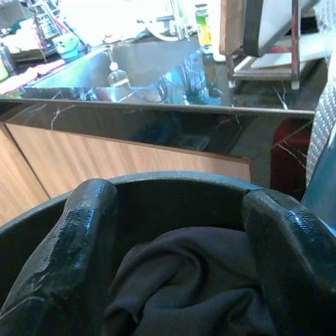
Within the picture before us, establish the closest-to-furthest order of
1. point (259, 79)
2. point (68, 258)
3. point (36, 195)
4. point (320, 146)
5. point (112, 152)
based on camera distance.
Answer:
1. point (68, 258)
2. point (320, 146)
3. point (259, 79)
4. point (112, 152)
5. point (36, 195)

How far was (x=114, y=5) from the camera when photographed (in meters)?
1.127

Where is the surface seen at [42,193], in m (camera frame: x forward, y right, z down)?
(1.349, -0.587, 0.119)

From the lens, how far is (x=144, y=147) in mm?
704

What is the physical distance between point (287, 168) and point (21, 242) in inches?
15.91

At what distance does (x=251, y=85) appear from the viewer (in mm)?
517

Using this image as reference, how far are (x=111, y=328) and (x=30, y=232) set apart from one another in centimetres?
8.9

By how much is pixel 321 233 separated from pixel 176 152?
0.577m

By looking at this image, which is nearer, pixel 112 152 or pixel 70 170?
pixel 112 152

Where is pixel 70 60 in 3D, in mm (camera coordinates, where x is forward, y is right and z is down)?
(1172, -399, -437)

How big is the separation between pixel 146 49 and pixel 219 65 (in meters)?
0.474

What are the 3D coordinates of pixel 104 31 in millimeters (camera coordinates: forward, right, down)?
(1236, -273, -584)

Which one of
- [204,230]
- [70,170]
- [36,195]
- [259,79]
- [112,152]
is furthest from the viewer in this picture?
[36,195]

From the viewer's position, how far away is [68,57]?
1.233 meters

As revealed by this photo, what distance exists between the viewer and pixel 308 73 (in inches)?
19.21

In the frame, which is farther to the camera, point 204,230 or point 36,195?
point 36,195

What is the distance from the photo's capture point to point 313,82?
46.3 cm

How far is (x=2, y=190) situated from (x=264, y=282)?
1319 mm

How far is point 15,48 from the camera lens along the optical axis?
4.554ft

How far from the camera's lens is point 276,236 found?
7.7 centimetres

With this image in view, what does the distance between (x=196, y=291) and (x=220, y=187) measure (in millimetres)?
66

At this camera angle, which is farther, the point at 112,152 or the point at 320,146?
the point at 112,152

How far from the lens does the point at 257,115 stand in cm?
45.2
